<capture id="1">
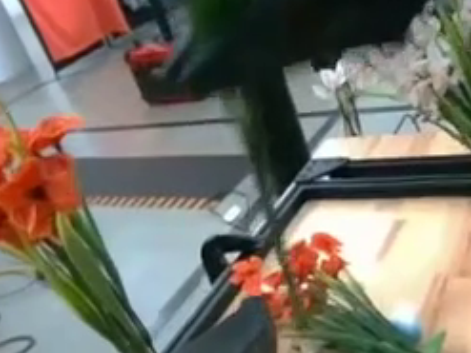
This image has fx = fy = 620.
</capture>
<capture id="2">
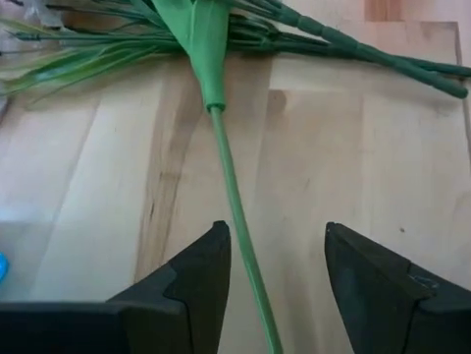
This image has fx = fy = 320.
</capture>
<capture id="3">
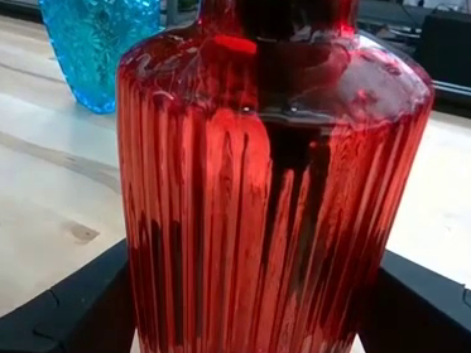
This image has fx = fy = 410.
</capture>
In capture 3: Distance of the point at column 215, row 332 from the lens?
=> Around 0.07 m
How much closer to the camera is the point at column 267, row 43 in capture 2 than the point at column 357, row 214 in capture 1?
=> 0.60 m
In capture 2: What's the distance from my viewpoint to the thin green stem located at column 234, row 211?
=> Around 0.13 m
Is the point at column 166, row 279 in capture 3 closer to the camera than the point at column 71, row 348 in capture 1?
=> Yep
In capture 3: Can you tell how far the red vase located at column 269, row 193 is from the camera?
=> Around 0.06 m
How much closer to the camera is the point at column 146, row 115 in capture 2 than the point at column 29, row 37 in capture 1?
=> 5.57 m
